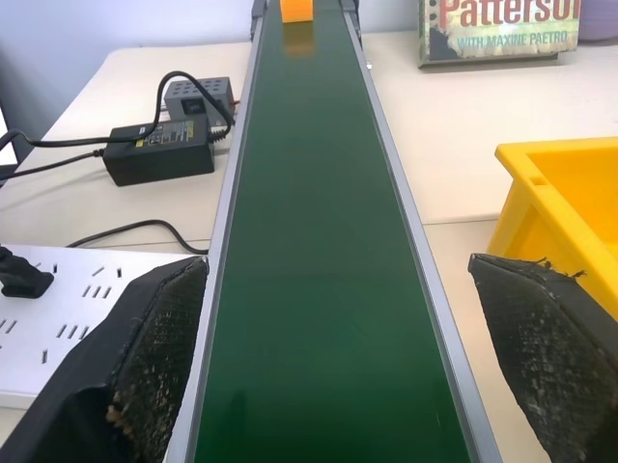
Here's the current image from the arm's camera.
what is distance between the surface at <529, 68> and the surface at <567, 263>
16.1 in
Checking: how far is the surface at <307, 338> from my camera right now?
5.4 in
How far off is the surface at <567, 263> from whoever took this picture?
6.3 in
